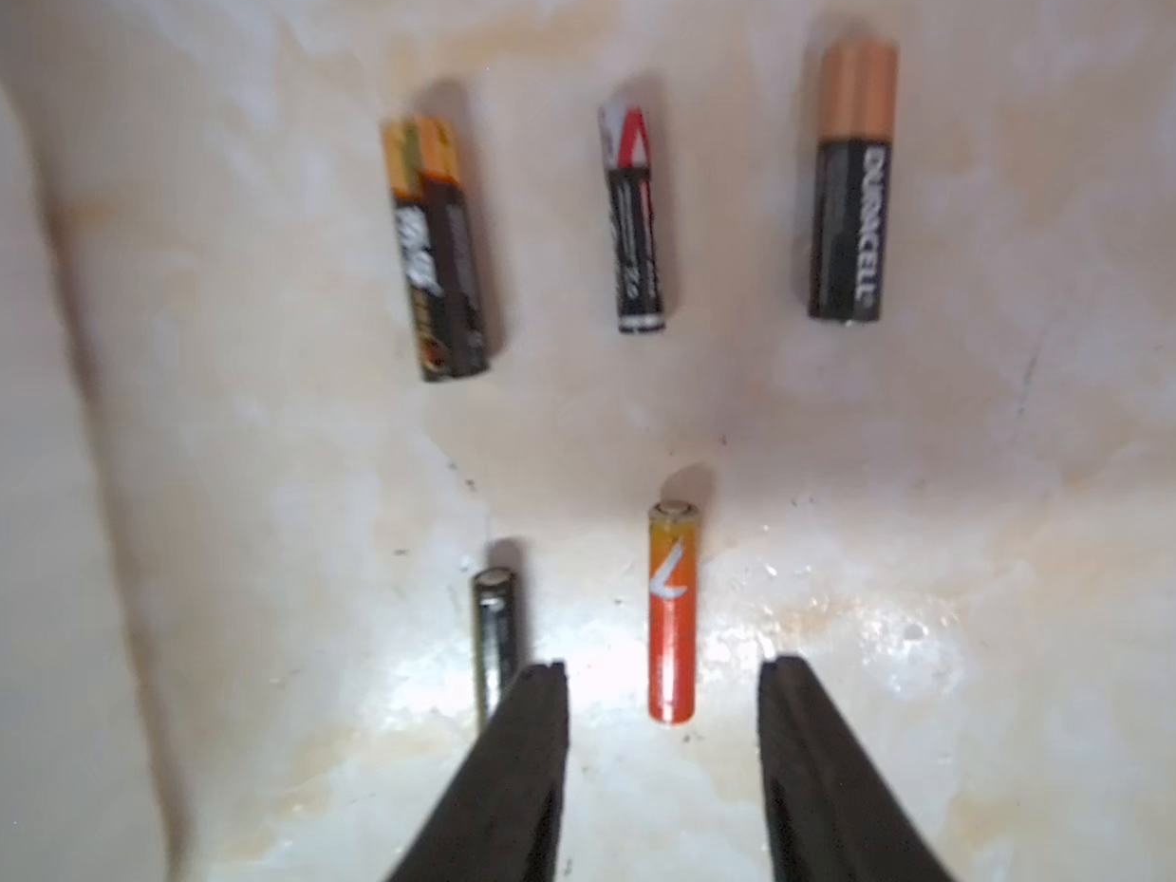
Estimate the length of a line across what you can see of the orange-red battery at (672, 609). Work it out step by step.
Real size: about 4.5 cm
Edges: (668, 723), (676, 500)
Apparent size = sqrt((676 - 668)^2 + (723 - 500)^2) = 223 px
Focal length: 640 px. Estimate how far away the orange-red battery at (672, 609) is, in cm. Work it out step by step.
Depth = focal length * real size / apparent size = 640 * 4.5 / 223 = 12.9 cm
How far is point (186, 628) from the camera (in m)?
0.152
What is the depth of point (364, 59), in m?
0.136
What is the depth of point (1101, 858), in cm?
14.1
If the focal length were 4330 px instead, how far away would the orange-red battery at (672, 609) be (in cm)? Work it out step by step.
Depth = focal length * real size / apparent size = 4330 * 4.5 / 223 = 87.4 cm
